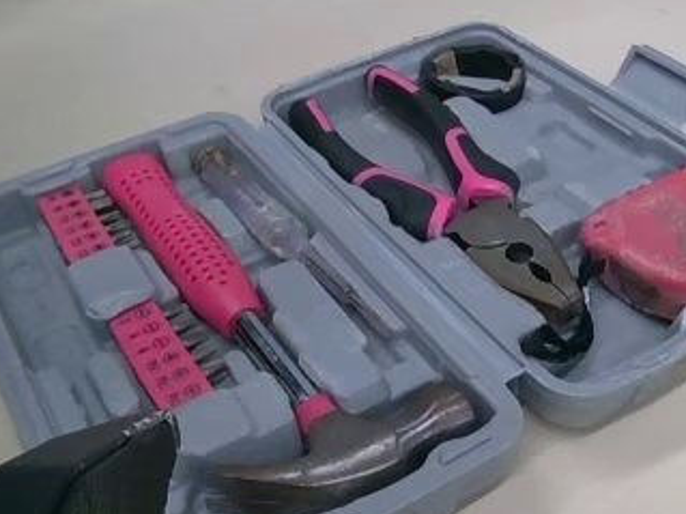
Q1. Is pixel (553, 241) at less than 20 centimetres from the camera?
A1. no

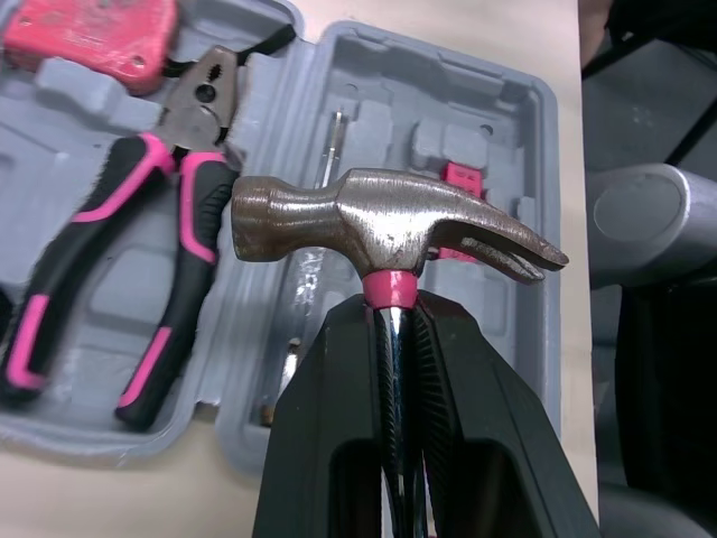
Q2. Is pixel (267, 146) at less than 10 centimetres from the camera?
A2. no

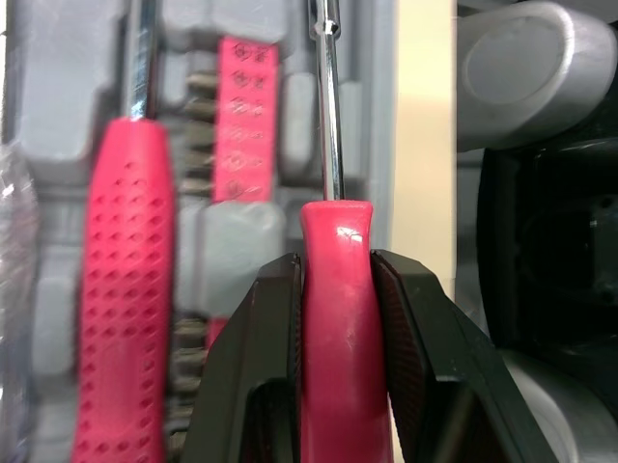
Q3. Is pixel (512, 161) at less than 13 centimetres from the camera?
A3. no

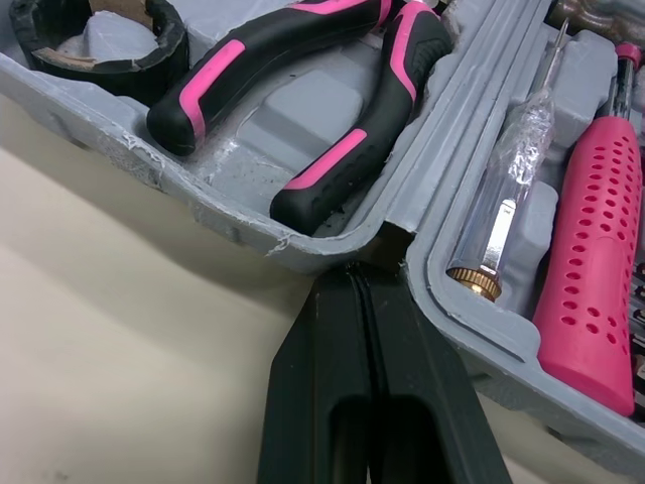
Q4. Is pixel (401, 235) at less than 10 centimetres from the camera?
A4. yes

